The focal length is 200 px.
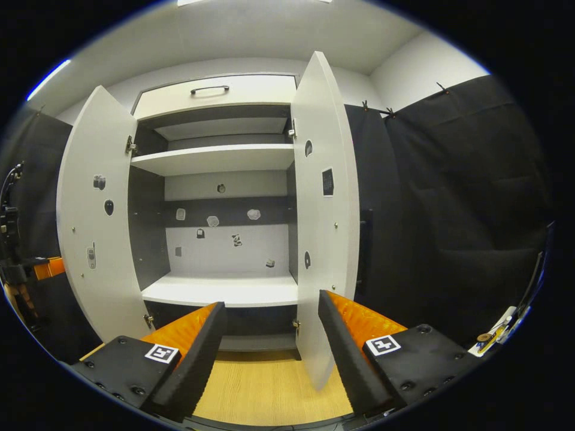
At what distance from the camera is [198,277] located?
0.332 metres

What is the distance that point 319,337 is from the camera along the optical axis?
14.8cm

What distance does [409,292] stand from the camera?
501mm

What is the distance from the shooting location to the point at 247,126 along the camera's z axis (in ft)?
1.037

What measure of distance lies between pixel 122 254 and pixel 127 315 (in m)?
0.100

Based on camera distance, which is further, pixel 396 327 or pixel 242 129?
pixel 242 129

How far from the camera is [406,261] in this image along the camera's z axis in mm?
520

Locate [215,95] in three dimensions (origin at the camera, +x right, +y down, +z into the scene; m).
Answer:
(-0.100, -0.203, 0.214)

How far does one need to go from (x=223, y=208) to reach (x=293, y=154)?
0.194 meters

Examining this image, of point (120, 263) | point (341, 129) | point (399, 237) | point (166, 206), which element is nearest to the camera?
point (341, 129)

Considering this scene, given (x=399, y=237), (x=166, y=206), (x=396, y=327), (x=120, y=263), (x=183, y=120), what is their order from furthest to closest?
(x=399, y=237) > (x=166, y=206) > (x=183, y=120) > (x=120, y=263) > (x=396, y=327)

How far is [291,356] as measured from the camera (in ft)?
0.932

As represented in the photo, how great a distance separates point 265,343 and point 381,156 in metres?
0.651

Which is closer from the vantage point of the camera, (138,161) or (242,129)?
(138,161)

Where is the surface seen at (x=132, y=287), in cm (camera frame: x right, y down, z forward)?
(-22.2, 11.8, 19.0)

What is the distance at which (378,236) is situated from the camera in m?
0.517

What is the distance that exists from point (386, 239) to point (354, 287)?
1.577ft

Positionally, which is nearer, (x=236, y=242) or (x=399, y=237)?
(x=236, y=242)

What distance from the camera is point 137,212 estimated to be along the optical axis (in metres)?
0.238

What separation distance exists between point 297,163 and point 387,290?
1.799ft

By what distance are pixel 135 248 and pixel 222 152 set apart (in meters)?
0.214

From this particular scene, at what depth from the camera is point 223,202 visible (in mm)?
374

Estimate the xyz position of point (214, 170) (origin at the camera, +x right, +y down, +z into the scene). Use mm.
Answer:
(-135, -97, 328)
